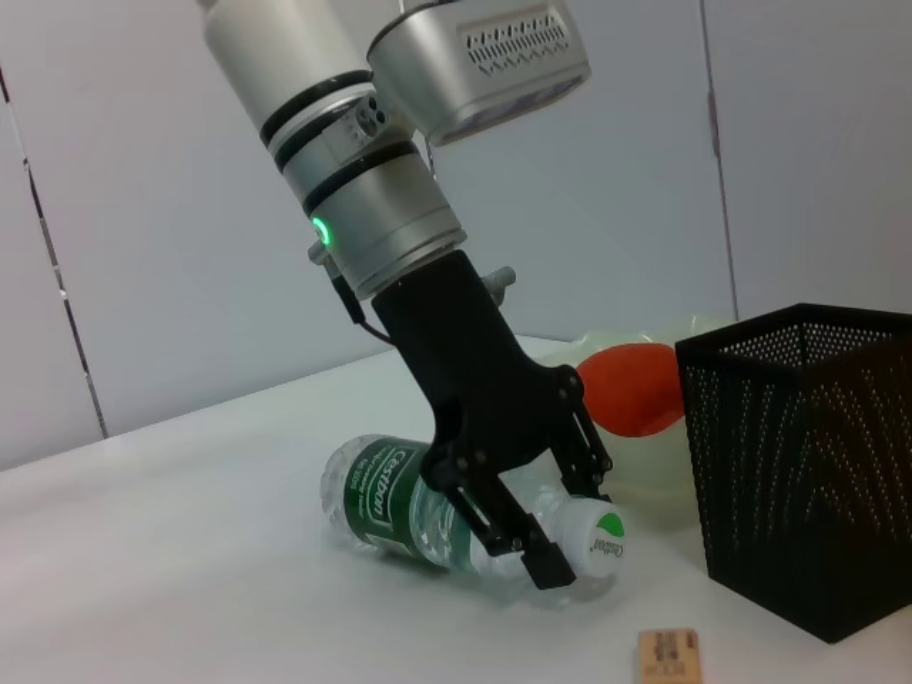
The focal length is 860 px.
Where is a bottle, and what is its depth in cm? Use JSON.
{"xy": [378, 502], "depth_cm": 42.6}
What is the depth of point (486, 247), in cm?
94.3
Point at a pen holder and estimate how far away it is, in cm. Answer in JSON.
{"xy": [800, 391], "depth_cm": 30.4}
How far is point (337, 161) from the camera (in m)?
0.341
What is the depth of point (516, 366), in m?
0.354
